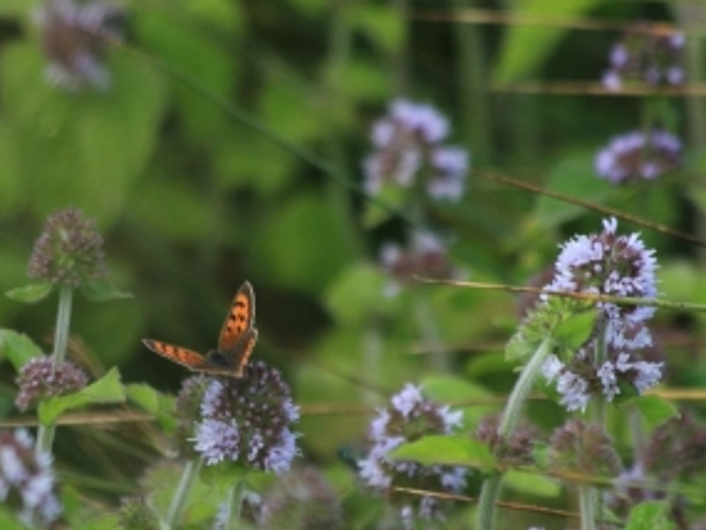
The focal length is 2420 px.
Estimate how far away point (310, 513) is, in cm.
44.8
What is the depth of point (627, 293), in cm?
45.7
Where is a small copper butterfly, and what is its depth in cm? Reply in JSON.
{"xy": [229, 340], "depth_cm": 49.3}
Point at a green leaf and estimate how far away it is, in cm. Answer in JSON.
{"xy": [447, 451], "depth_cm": 45.1}
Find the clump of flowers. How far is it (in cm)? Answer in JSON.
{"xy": [613, 320], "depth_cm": 45.9}
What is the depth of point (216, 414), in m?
0.47
